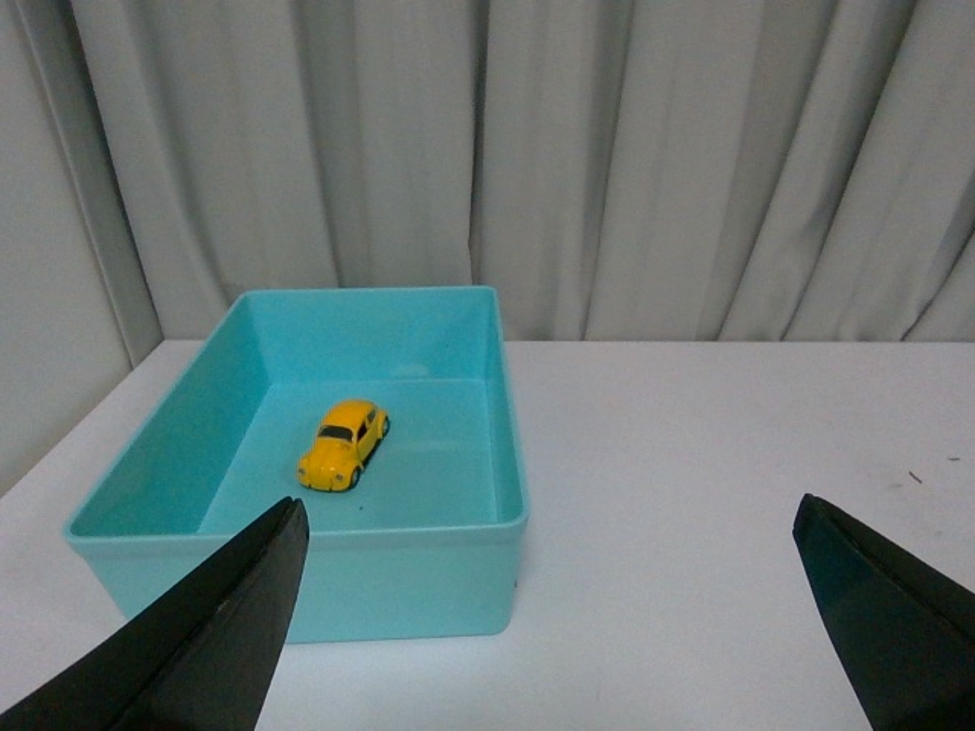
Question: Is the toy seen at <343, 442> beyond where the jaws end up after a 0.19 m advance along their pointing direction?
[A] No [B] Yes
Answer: B

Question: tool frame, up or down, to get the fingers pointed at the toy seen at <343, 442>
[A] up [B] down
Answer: B

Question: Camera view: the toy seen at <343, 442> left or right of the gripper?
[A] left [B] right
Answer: A

